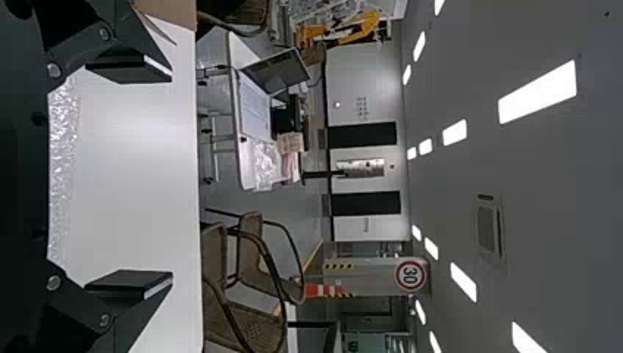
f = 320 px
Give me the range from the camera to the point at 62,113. 1.1 feet.
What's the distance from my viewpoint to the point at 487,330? 13.3 feet.
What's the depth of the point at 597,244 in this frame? 7.1 feet.
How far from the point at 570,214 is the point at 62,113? 10.0 feet.
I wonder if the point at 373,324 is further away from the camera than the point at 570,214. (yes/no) Yes.
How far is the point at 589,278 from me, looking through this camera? 7.3 feet.
